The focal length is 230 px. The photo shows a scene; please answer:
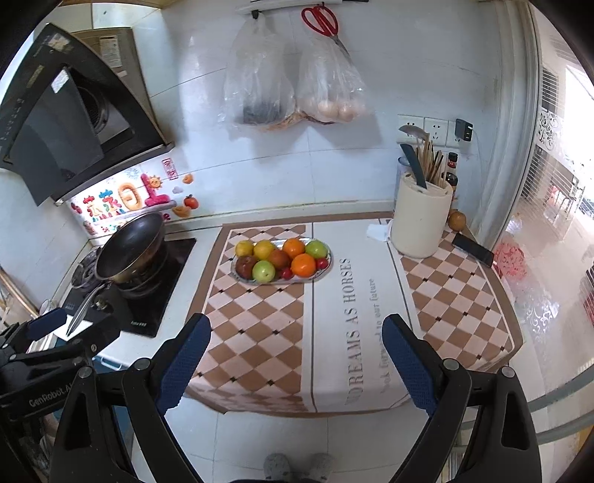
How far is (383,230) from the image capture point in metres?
0.674

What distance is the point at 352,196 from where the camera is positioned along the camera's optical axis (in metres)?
0.738

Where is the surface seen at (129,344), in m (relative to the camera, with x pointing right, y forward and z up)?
(-0.479, 0.495, -0.266)

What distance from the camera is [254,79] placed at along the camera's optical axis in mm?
392

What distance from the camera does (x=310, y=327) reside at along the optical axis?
1.630ft

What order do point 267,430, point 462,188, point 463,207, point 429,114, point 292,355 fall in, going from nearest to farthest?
point 292,355
point 429,114
point 462,188
point 463,207
point 267,430

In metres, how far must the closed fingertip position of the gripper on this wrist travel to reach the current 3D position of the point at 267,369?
0.375

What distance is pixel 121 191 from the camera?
71.4 centimetres

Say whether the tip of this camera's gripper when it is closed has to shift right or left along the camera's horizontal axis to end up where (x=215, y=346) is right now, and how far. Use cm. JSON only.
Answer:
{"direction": "left", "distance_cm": 18.8}

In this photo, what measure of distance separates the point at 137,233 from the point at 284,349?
669 millimetres

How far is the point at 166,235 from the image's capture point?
84.7 centimetres

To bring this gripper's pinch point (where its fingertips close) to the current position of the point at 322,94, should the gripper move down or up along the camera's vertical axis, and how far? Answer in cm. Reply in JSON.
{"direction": "up", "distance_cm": 39.5}

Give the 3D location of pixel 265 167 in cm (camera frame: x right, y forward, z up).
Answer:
(-9.3, 67.2, 26.5)

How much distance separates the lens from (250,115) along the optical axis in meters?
0.449

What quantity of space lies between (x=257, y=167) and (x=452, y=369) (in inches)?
27.82

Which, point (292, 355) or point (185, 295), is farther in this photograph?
point (185, 295)

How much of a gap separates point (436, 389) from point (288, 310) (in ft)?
1.606

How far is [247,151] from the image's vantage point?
632mm

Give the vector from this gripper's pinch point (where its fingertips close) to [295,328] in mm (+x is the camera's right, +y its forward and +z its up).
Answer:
(-1, 369, -136)

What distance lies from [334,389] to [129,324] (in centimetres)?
60.7

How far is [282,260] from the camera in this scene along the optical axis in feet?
1.908

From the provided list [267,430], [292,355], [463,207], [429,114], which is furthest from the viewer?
[267,430]

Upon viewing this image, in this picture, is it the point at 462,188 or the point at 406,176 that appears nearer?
the point at 406,176

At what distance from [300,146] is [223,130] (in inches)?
9.27

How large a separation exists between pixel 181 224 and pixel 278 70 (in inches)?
26.42

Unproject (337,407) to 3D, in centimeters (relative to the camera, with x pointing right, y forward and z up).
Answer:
(10.6, 47.2, -38.7)

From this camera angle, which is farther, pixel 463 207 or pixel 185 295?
pixel 463 207
